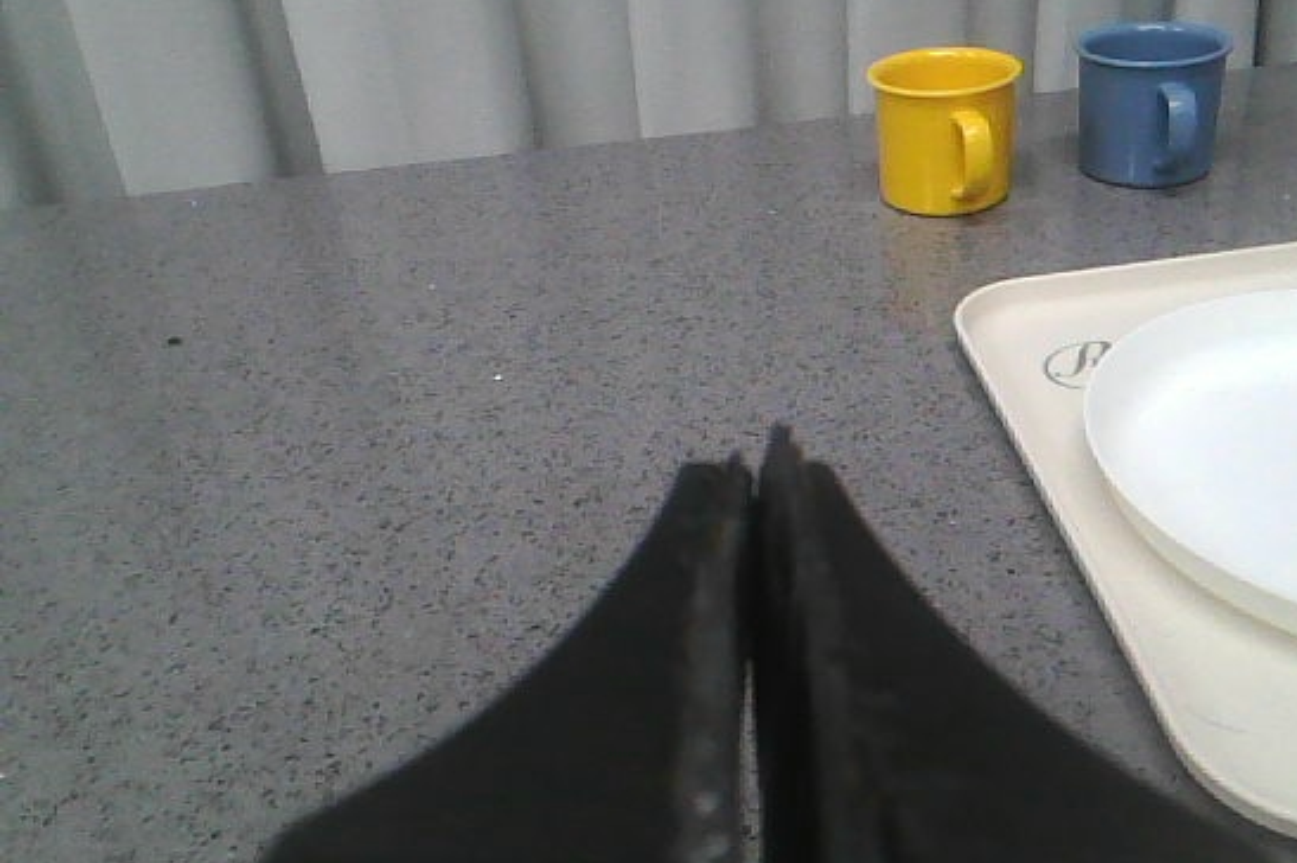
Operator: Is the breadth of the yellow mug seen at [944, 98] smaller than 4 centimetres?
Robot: No.
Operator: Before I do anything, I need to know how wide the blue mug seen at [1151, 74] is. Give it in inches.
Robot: That'd be about 2.6 inches.
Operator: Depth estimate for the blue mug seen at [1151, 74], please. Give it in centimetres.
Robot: Somewhere near 56.3 centimetres.
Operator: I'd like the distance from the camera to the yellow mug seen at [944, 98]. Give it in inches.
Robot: The camera is 21.6 inches from the yellow mug seen at [944, 98].
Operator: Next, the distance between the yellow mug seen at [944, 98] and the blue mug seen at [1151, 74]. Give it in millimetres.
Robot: 103 millimetres or so.
